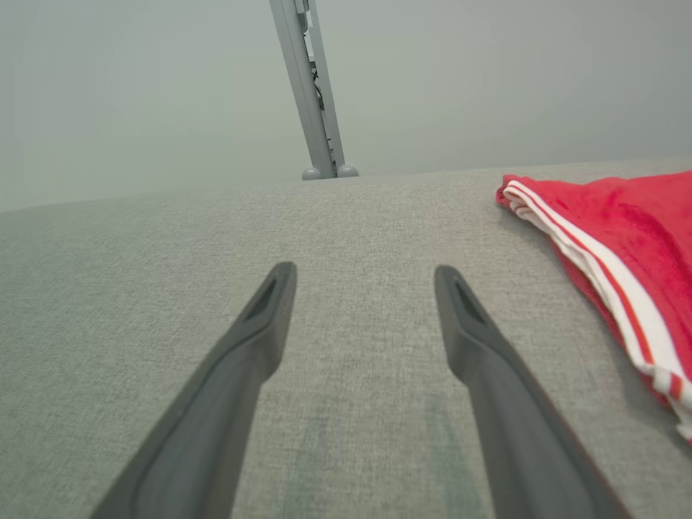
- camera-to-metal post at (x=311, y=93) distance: 59.5 cm
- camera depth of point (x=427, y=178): 32.5 cm
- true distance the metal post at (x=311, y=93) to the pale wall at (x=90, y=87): 42.5 cm
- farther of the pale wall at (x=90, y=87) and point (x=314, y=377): The pale wall at (x=90, y=87)
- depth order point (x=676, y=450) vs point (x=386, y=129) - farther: Point (x=386, y=129)
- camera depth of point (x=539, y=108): 52.2 cm
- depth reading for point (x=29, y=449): 16.3 cm
